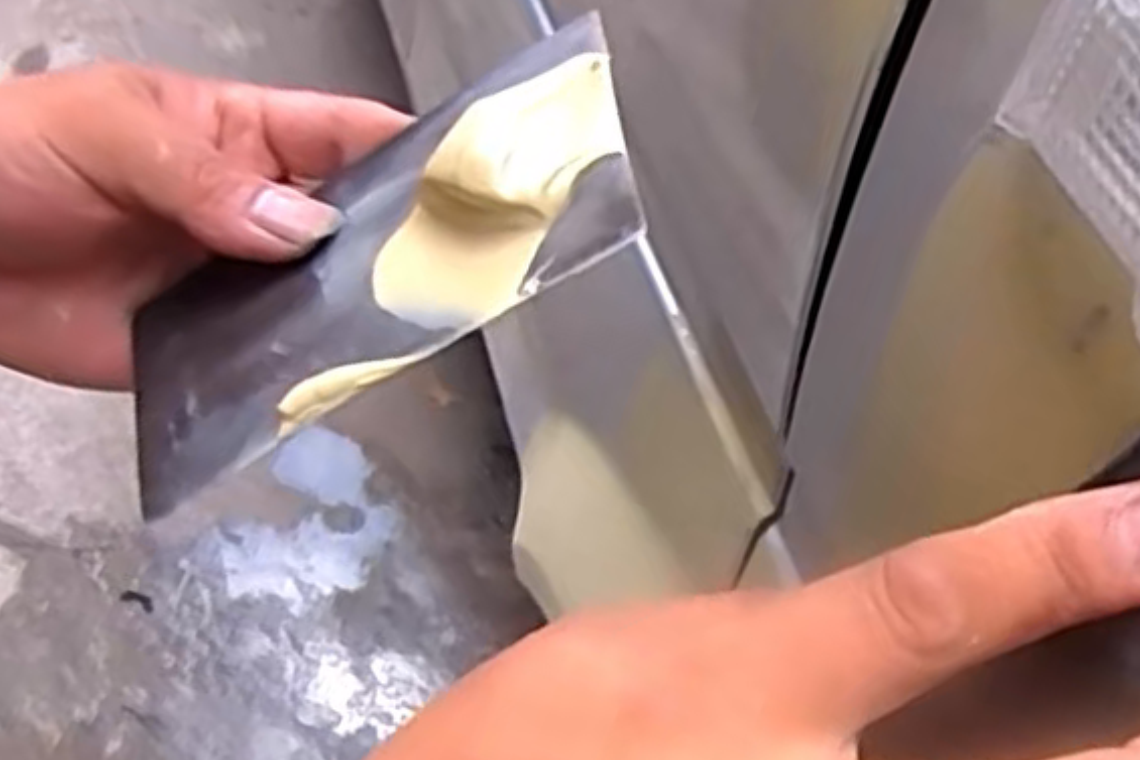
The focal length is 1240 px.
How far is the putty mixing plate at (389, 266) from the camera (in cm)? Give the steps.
Edge pixels: (134, 405), (622, 121)
Actual size: about 12.7 cm
Size in the image = sqrt((622 - 134)^2 + (405 - 121)^2) = 565 px
Distance = focal length * actual size / size in the image = 1240 * 12.7 / 565 = 27.9 cm
